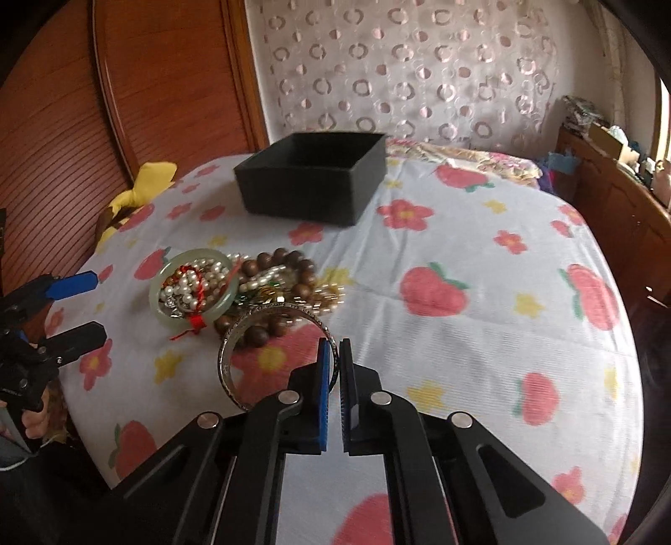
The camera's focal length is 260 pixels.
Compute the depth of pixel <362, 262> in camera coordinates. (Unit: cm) 19.9 centimetres
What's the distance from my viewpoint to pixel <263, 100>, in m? 1.823 metres
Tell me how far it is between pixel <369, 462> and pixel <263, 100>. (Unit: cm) 251.6 centimetres
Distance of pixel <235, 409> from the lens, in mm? 128 millimetres
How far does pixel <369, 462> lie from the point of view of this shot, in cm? 10.3 centimetres
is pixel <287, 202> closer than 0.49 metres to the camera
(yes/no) yes
